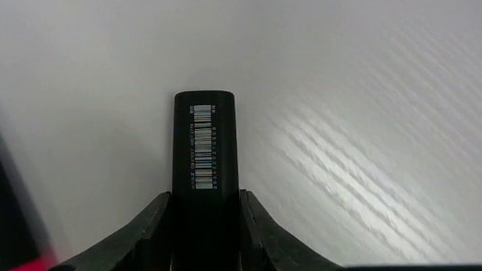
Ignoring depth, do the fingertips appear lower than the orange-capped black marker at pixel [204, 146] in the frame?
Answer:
yes
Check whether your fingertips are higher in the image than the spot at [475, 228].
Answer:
yes
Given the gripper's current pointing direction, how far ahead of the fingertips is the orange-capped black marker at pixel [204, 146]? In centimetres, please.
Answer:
1.0 cm
